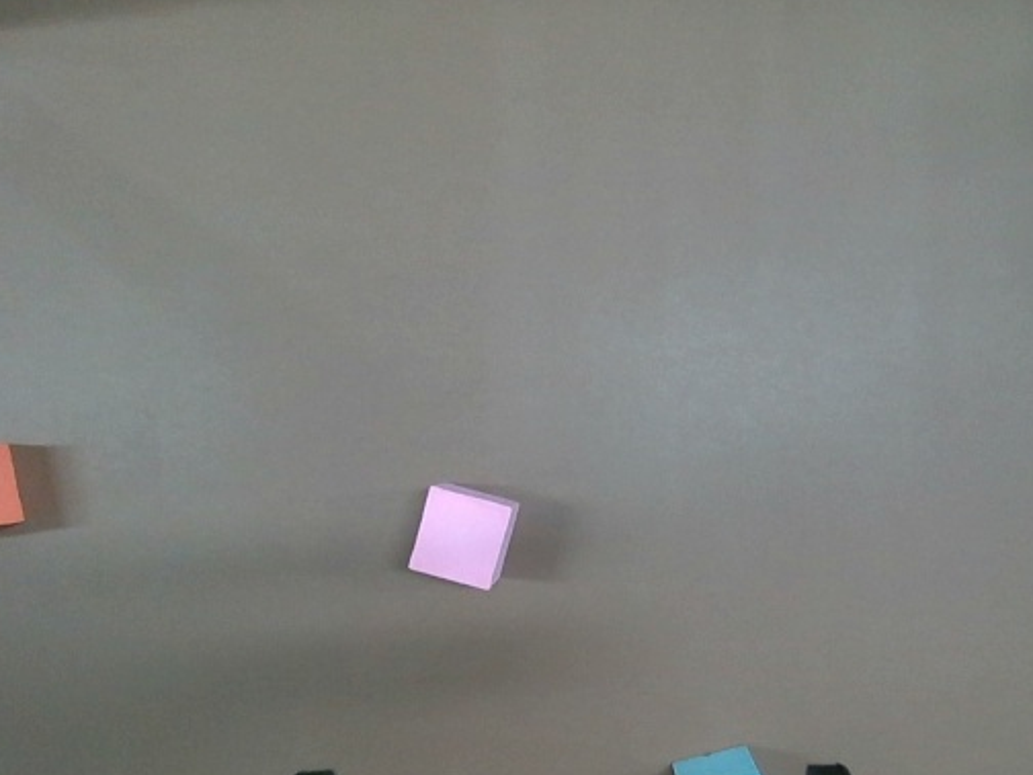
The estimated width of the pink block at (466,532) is 61 millimeters.
